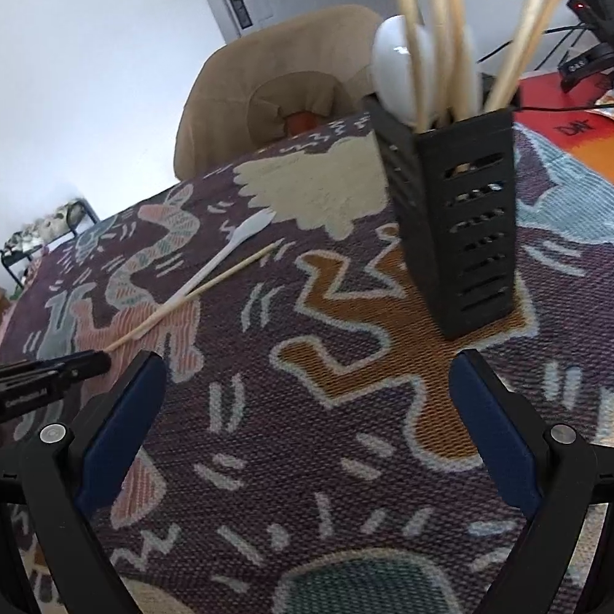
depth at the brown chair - 69 centimetres
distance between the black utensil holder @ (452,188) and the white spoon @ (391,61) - 6 centimetres
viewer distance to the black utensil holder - 14 centimetres
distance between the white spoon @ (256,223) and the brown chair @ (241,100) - 43 centimetres
